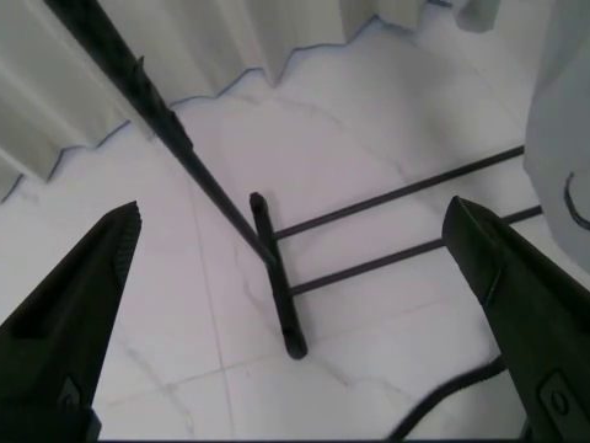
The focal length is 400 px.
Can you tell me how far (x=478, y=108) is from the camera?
3.198 ft

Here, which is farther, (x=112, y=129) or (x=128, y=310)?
(x=112, y=129)

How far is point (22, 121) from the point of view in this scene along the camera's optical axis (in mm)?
1080

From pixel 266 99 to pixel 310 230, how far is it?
0.45m

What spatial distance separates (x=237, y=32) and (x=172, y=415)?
949 mm

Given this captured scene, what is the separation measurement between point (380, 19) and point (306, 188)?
58.7 cm

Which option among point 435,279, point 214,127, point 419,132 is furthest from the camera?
point 214,127

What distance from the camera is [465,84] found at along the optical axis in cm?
101.4

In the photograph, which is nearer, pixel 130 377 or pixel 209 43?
pixel 130 377

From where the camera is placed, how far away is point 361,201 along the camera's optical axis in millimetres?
935

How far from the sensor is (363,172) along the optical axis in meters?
0.97

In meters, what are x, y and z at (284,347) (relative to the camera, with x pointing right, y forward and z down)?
(-0.023, 0.836, 0.265)

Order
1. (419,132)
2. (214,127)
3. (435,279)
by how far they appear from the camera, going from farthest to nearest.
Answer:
1. (214,127)
2. (419,132)
3. (435,279)

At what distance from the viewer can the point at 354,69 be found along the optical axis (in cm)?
111.8

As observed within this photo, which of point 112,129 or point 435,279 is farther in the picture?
point 112,129

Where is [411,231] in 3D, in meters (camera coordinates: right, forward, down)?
(0.249, 0.879, 0.022)

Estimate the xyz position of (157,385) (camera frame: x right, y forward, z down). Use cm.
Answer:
(-30.4, 85.3, 36.5)

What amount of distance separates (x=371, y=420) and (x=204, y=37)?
3.203 ft

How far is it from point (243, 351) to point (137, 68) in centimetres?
62.5

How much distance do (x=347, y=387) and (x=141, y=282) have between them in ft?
1.81

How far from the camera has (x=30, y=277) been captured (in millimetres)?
1049

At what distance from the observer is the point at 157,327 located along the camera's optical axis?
0.91 m

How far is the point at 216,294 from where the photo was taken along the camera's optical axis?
91.9cm
